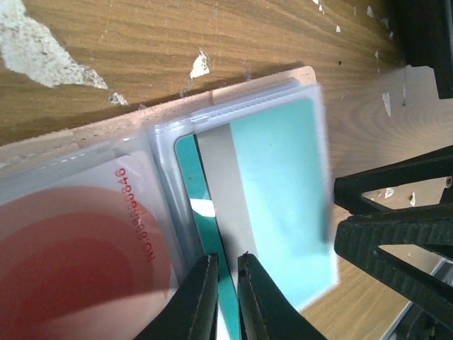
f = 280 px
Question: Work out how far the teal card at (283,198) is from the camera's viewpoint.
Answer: The camera is separated from the teal card at (283,198) by 10.7 cm.

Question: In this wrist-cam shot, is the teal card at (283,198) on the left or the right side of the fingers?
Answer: The teal card at (283,198) is positioned to the gripper's right.

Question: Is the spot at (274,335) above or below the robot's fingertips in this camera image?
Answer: The spot at (274,335) appears below the robot's fingertips in the camera image.

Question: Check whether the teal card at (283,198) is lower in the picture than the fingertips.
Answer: No.

